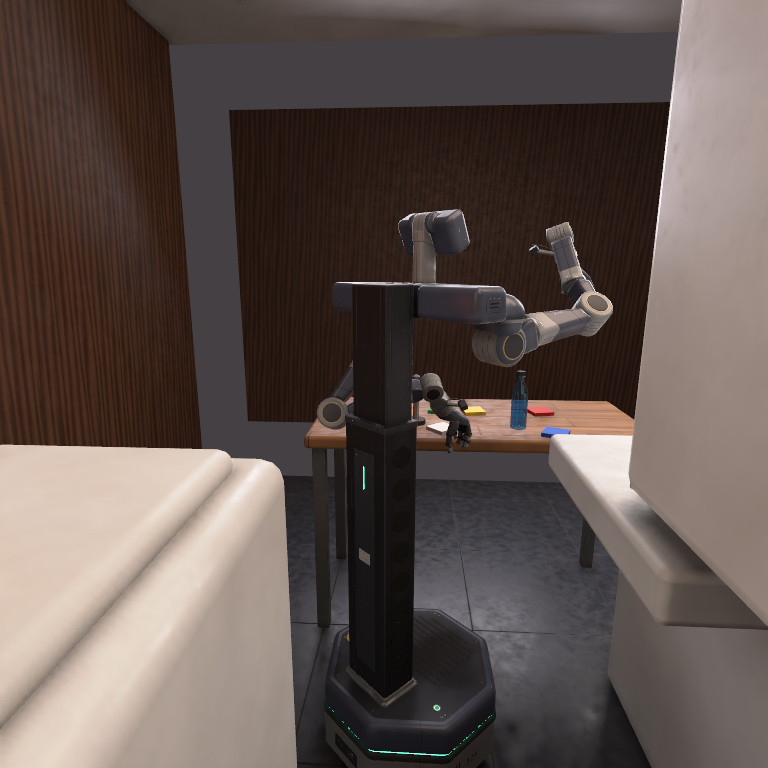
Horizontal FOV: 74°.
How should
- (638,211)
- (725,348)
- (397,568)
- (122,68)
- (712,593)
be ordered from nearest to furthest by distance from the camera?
1. (725,348)
2. (712,593)
3. (397,568)
4. (122,68)
5. (638,211)

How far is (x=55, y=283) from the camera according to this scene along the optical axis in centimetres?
205.9

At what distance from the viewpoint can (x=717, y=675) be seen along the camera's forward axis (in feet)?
3.808

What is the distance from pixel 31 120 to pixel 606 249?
3996mm

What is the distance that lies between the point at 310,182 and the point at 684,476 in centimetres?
416.7

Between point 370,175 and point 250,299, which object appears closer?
point 370,175

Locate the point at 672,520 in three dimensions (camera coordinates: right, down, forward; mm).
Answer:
(443, 210, 783)

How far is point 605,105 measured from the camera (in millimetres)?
4064

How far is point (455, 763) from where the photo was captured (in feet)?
4.481

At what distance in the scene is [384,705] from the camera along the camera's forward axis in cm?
138.2

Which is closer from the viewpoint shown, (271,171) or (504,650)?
(504,650)

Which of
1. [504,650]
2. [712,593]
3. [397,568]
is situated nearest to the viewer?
[712,593]

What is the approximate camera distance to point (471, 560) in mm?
2534

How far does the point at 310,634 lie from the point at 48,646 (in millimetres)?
1768

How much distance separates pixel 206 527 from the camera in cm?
68.0

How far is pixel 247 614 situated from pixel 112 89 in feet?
8.726

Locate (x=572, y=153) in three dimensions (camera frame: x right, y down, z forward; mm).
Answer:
(1536, -1878, 4156)

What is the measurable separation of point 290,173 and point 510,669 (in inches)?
155.71

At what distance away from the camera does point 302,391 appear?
4.741 metres

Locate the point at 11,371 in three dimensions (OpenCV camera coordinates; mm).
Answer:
(-1344, -45, 1840)

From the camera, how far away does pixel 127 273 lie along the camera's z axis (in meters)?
2.572

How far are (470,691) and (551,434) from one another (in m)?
0.866

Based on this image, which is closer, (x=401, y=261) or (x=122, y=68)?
(x=122, y=68)
